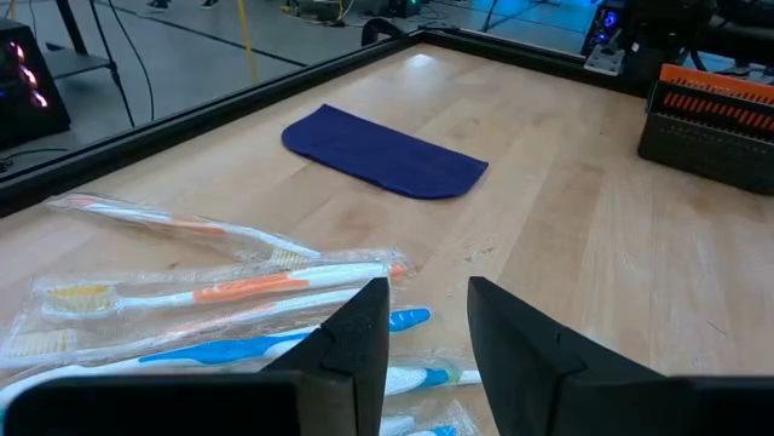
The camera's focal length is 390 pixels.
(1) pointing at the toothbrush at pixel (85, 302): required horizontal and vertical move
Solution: 18.0 centimetres to the left and 6.0 centimetres down.
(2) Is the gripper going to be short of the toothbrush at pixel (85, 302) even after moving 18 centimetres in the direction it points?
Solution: Nope
